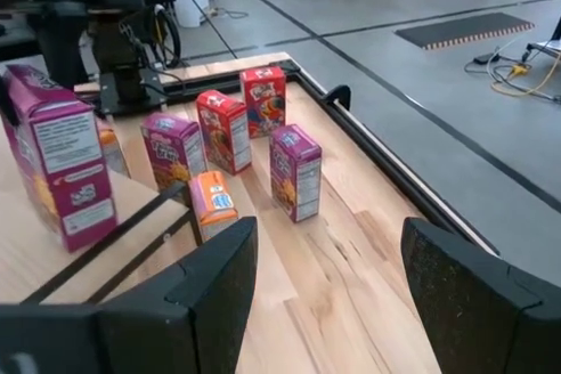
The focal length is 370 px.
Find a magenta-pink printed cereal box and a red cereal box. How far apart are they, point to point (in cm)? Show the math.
Magenta-pink printed cereal box: at (294, 147), depth ≈ 48.0 cm
Red cereal box: at (220, 110), depth ≈ 55.6 cm
Offset across the image ≈ 12.7 cm
Depth offset = 55.6 - 48.0 = 7.6 cm
Distance = √(offset across the image² + depth offset²) = √(12.7² + 7.6²) = 14.8 cm
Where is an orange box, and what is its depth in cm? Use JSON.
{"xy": [213, 204], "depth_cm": 39.5}
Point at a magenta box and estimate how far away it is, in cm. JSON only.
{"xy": [172, 135], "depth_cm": 50.5}
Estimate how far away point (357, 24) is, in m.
3.753
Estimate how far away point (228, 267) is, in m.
0.075
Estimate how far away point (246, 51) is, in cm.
318.0
